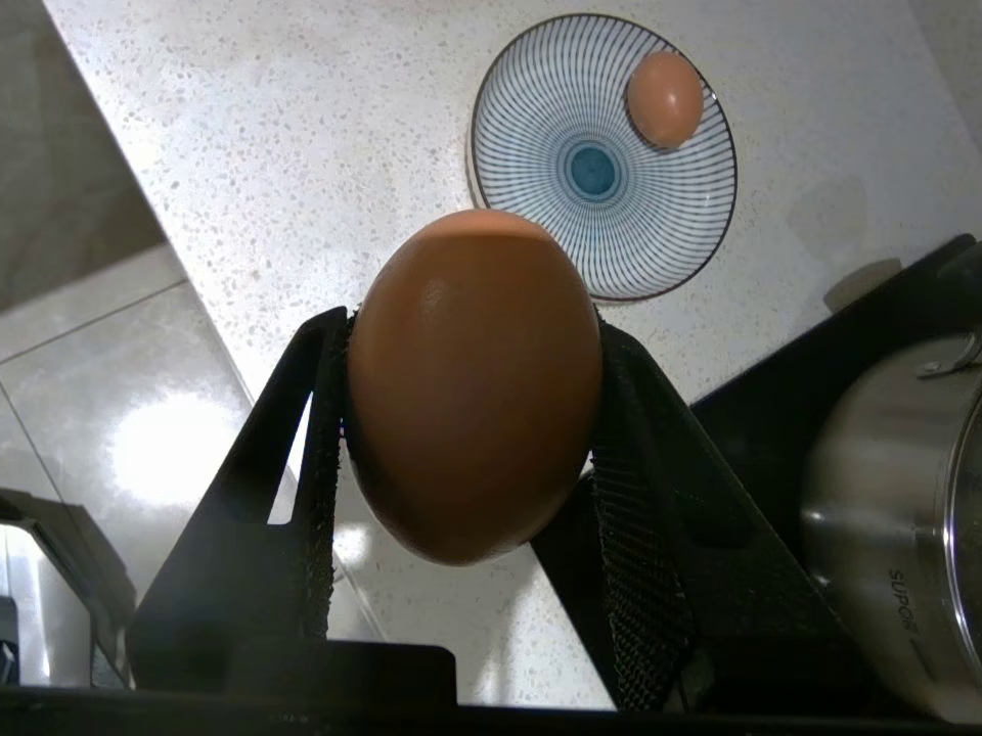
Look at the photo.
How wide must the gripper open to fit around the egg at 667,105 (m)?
0.044 meters

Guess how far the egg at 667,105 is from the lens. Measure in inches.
15.7 inches

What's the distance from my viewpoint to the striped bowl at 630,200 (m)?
0.413 meters

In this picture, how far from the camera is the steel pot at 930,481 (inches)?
13.1 inches

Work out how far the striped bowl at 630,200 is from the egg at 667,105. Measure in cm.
5.9 centimeters

